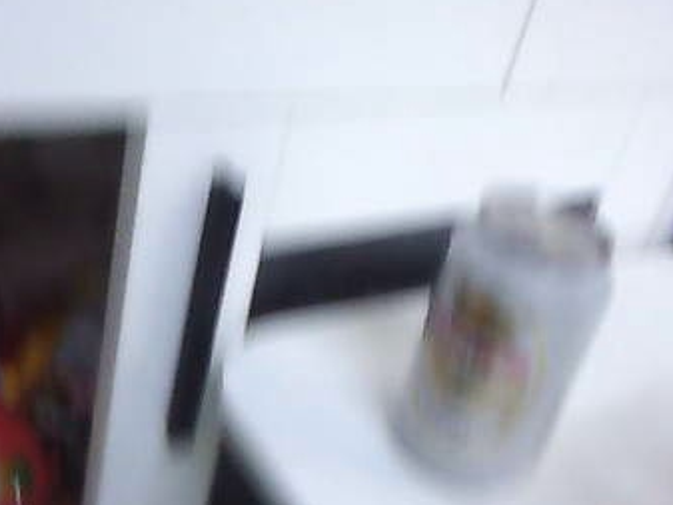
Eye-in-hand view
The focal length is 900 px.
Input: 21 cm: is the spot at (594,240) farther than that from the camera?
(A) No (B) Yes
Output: (B) Yes
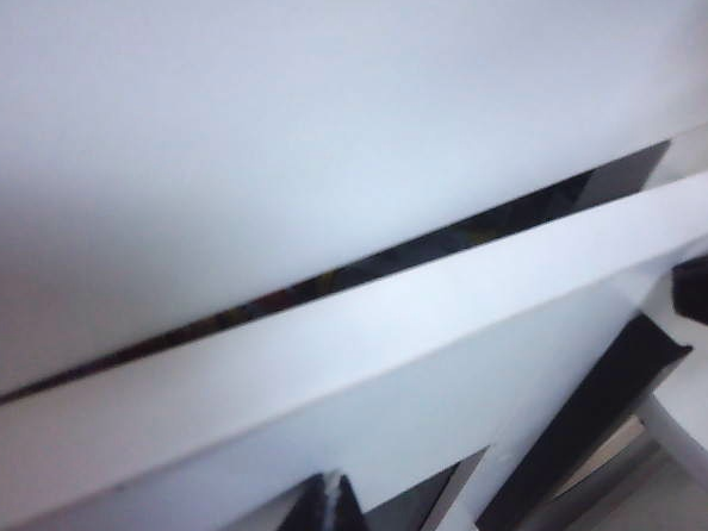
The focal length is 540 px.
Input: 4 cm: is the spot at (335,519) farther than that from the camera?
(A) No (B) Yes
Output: (B) Yes
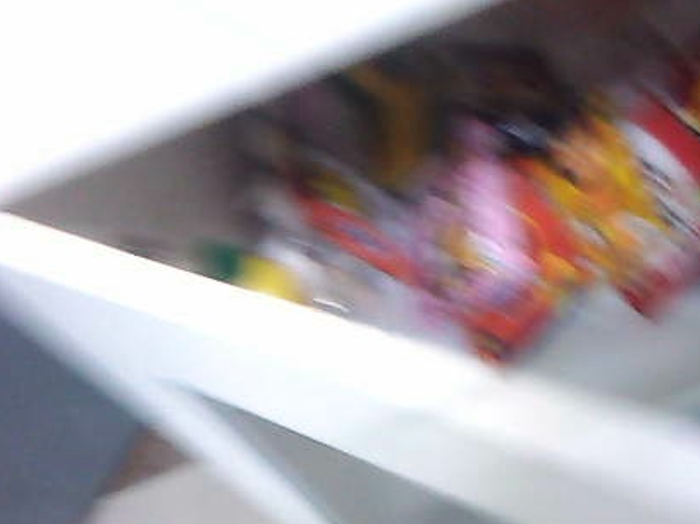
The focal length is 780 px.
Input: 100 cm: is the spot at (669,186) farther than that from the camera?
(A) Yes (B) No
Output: (B) No
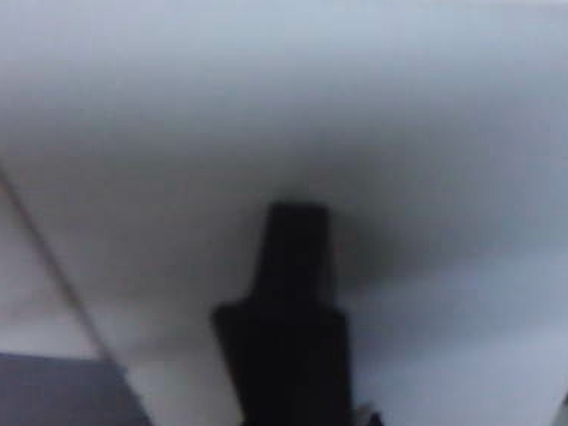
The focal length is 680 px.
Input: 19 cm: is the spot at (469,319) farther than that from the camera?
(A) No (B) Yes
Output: (A) No
